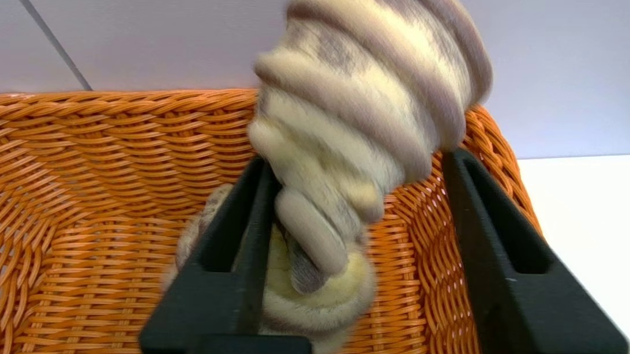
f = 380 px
**The point at (x=137, y=125) and the point at (x=573, y=345): which of them is farther from the lens?
A) the point at (x=137, y=125) B) the point at (x=573, y=345)**
A

**Can you measure the point at (x=593, y=83) to the point at (x=143, y=123)?
A) 17 cm B) 26 cm C) 40 cm D) 60 cm**
B

**Depth to the point at (x=454, y=350), please.
A) 19 cm B) 38 cm C) 55 cm D) 27 cm**
A

**More than 10 cm between the camera and the point at (x=143, y=123)?
A) Yes B) No**
A

**What's the camera's distance to the point at (x=499, y=98)?
A) 23 cm B) 12 cm C) 6 cm**
A

**Is the point at (x=593, y=83) more than 10 cm from where the picture was taken?
A) Yes B) No**
A

